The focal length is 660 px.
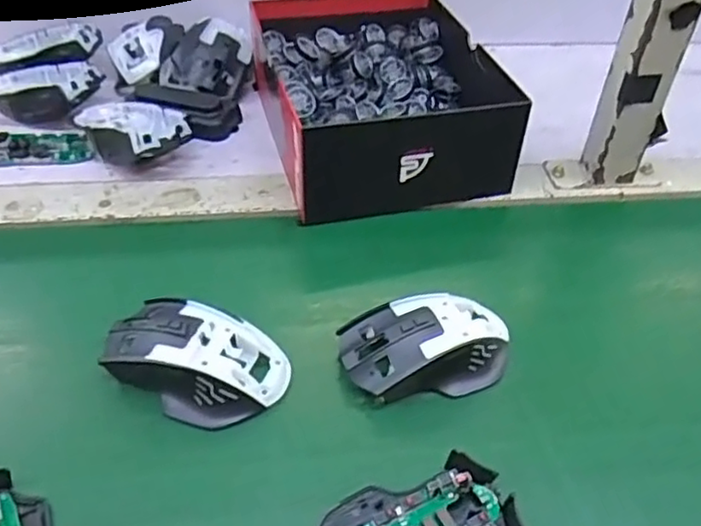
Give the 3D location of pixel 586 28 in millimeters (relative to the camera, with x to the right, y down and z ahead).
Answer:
(284, -283, 792)

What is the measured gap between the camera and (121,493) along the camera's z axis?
36.7 cm

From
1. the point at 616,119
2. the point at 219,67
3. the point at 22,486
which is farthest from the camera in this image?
the point at 219,67

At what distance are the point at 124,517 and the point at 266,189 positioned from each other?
297 millimetres

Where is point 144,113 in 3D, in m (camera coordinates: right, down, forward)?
(-0.185, -0.134, 0.603)

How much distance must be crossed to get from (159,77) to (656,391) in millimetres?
547

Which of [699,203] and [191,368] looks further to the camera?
[699,203]

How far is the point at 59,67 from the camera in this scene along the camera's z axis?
2.138 feet

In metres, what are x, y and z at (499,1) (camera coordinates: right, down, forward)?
(0.193, -0.339, 0.855)

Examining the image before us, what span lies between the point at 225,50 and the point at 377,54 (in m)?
0.15

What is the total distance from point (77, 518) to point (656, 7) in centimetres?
50.3

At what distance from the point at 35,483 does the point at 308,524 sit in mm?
150

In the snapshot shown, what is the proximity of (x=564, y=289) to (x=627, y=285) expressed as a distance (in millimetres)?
54

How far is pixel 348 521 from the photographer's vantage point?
1.164ft

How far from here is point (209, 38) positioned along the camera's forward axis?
654 mm

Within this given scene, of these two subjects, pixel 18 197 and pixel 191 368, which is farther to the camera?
pixel 18 197

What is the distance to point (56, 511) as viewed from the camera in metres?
0.35

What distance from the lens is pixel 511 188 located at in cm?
56.7

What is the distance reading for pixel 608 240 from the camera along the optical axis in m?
0.58

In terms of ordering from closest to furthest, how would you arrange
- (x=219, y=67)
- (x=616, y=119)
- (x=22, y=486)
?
(x=22, y=486) → (x=616, y=119) → (x=219, y=67)

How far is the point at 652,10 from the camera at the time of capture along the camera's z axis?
479 mm

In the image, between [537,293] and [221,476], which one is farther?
[537,293]

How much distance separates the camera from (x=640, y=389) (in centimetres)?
54.7
